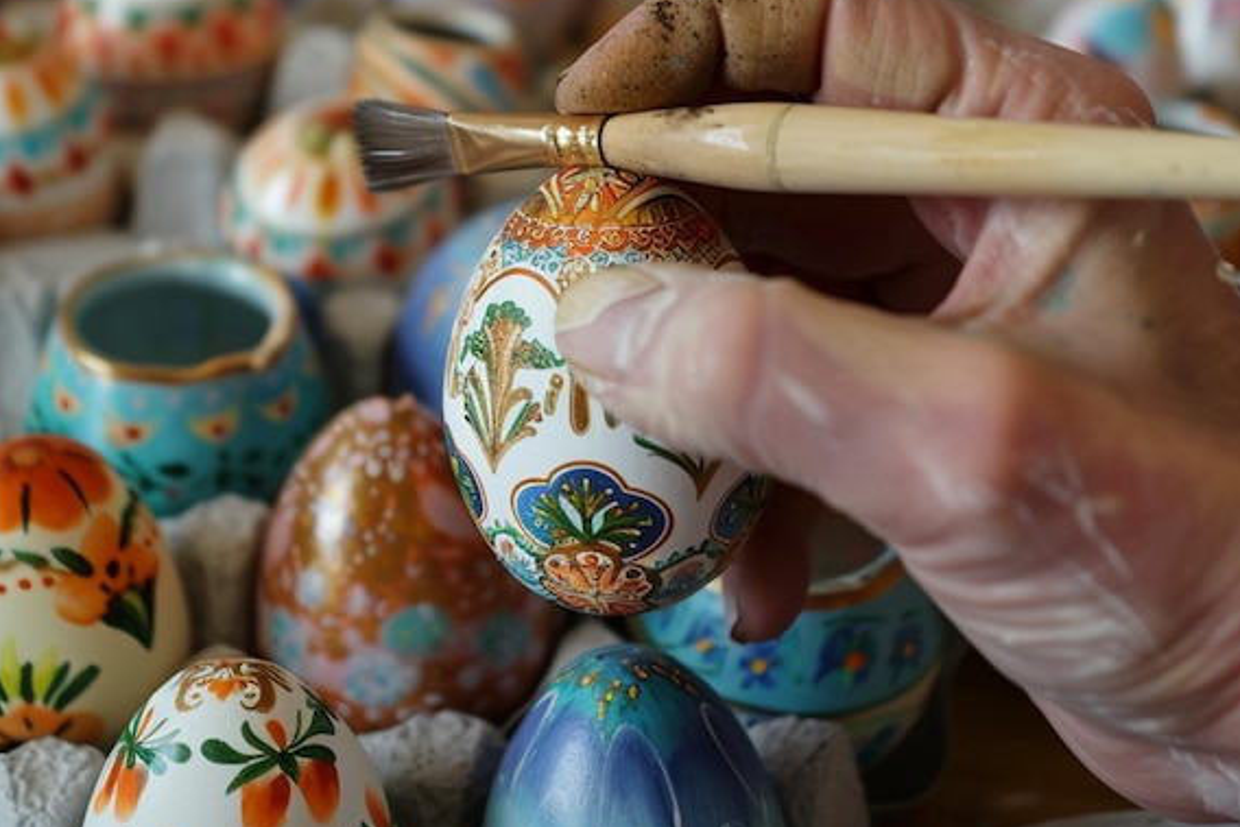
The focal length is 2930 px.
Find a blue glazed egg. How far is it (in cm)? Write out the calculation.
Pixel: (632, 790)
Opposite edges: (496, 777), (778, 804)
Span in the image = √((778 − 496)² + (804 − 777)²) = 283 px
True span ≈ 4.0 cm
Depth = focal length × true span ÷ span in the image = 2930 × 4.0 ÷ 283 = 41.4 cm
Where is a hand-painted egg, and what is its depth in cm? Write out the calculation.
Pixel: (557, 435)
Opposite edges: (553, 177), (610, 614)
Span in the image = √((610 − 553)² + (614 − 177)²) = 441 px
True span ≈ 6.1 cm
Depth = focal length × true span ÷ span in the image = 2930 × 6.1 ÷ 441 = 40.5 cm
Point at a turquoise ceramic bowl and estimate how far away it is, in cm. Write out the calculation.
Pixel: (184, 376)
Opposite edges: (46, 339), (330, 415)
Span in the image = √((330 − 46)² + (415 − 339)²) = 294 px
True span ≈ 4.9 cm
Depth = focal length × true span ÷ span in the image = 2930 × 4.9 ÷ 294 = 48.8 cm
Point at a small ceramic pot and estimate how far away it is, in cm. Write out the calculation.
Pixel: (821, 644)
Opposite edges: (638, 640), (942, 640)
Span in the image = 942 − 638 = 304 px
True span ≈ 4.8 cm
Depth = focal length × true span ÷ span in the image = 2930 × 4.8 ÷ 304 = 46.3 cm
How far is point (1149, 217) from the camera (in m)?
0.388
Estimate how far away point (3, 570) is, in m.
0.433
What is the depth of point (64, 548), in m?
0.437
